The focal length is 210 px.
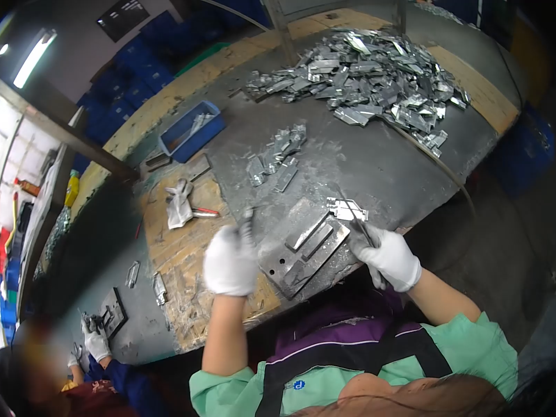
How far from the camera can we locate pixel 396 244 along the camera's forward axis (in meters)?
0.274

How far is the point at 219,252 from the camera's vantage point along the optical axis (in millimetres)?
294

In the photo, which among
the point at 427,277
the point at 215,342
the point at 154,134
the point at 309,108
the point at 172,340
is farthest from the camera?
the point at 154,134

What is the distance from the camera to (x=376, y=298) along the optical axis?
420 millimetres

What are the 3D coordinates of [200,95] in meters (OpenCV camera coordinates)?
(-0.302, -0.455, 0.729)

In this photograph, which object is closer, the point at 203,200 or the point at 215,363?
the point at 215,363

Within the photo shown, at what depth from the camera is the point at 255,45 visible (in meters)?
0.788

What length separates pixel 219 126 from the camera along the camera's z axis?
602 mm

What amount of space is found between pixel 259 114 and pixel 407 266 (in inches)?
21.78

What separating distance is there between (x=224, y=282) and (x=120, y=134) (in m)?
1.111

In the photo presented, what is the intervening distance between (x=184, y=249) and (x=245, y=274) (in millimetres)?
281

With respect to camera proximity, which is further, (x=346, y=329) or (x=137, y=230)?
(x=137, y=230)

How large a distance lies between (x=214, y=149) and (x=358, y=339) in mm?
578

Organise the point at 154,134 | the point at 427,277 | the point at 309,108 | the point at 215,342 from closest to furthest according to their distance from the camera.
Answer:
1. the point at 427,277
2. the point at 215,342
3. the point at 309,108
4. the point at 154,134

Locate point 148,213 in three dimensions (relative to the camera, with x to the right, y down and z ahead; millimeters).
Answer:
(-405, 11, 583)

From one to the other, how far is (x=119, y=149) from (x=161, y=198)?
1.707 feet

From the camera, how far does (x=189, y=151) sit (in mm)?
594

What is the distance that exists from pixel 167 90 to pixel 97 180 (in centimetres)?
58.7

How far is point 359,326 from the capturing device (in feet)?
0.924

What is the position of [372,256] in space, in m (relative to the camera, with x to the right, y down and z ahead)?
(0.133, 0.065, 0.274)

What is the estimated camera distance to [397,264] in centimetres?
25.8

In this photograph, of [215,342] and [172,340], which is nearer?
[215,342]

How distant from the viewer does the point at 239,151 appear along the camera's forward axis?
560 mm
